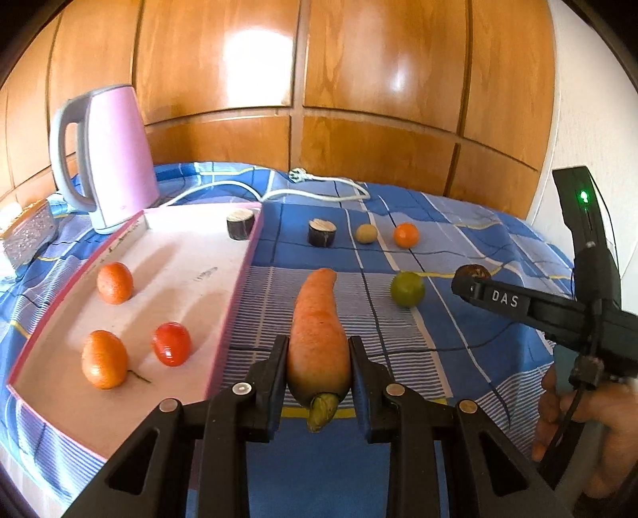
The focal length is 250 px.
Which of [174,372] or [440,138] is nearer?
[174,372]

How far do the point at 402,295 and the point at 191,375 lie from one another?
7.03 inches

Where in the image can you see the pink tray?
(235, 295)

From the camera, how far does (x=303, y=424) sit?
12.3 centimetres

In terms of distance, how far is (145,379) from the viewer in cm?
12.6

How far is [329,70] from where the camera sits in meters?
0.360

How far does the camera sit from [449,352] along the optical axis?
17.3 centimetres

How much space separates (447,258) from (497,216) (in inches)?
14.04

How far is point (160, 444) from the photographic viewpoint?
0.148ft

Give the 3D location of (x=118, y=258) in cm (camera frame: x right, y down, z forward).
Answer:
(-24.4, -2.3, 22.8)

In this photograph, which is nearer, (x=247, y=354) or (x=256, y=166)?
(x=247, y=354)

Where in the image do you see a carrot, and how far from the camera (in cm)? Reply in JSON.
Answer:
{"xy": [317, 339], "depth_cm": 10.1}

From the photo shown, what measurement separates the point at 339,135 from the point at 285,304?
41.2cm

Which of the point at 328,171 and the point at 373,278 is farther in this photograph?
the point at 328,171

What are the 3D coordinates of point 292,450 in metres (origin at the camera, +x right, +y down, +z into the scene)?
(-0.013, 0.095, 0.109)

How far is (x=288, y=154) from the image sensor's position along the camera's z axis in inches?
18.69

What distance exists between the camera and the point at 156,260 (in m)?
0.233

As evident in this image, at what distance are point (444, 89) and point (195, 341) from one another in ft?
2.109

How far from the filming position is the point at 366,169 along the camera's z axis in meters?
0.502
